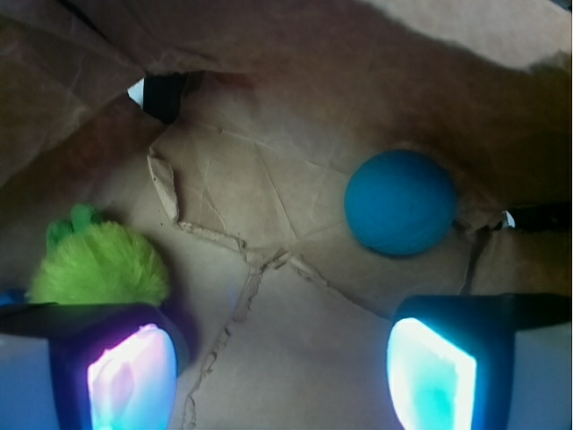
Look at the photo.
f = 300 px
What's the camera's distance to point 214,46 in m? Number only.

0.094

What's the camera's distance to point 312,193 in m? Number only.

0.136

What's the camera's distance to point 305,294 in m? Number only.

0.124

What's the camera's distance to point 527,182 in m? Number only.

0.092

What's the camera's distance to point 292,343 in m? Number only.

0.120

